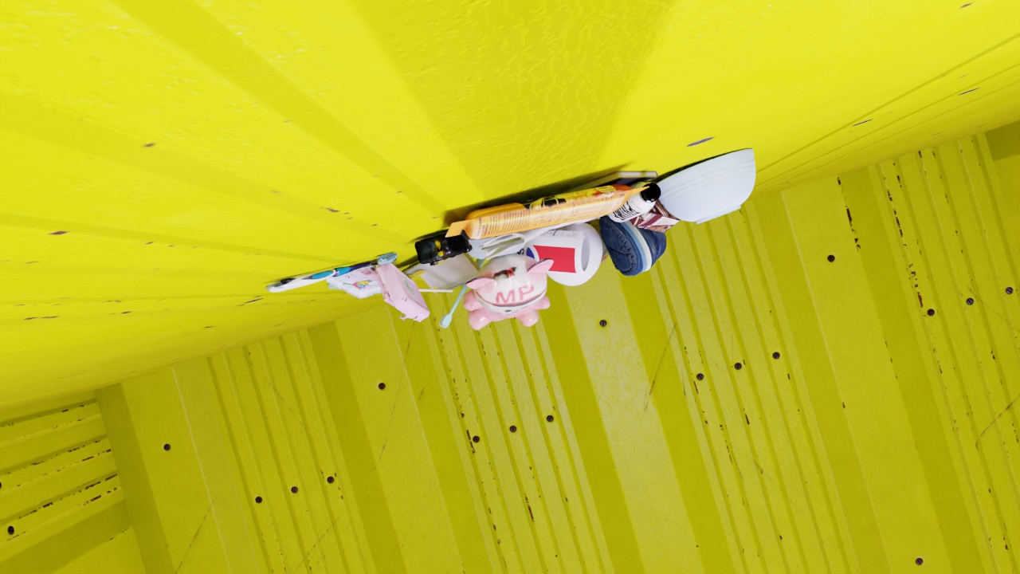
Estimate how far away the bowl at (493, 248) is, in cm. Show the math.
Edge pixels: (469, 252), (525, 243)
Actual size across the view ≈ 8.5 cm
Size in the image = √((525 - 469)² + (252 - 243)²) = 57 px
Focal length ≈ 730 px
Distance from the camera = focal length × actual size / size in the image = 730 × 8.5 / 57 = 108.9 cm
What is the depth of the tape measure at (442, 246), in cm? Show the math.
Edge pixels: (417, 254), (469, 241)
Actual size across the view ≈ 7.1 cm
Size in the image = √((469 - 417)² + (254 - 241)²) = 54 px
Distance from the camera = focal length × actual size / size in the image = 730 × 7.1 / 54 = 96.0 cm
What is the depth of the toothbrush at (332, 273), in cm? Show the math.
Edge pixels: (266, 289), (397, 257)
Actual size across the view ≈ 18.5 cm
Size in the image = √((397 - 266)² + (289 - 257)²) = 135 px
Distance from the camera = focal length × actual size / size in the image = 730 × 18.5 / 135 = 100.0 cm
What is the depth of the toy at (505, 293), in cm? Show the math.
Edge pixels: (462, 302), (550, 302)
Actual size across the view ≈ 14.1 cm
Size in the image = 550 - 462 = 88 px
Distance from the camera = focal length × actual size / size in the image = 730 × 14.1 / 88 = 117.0 cm
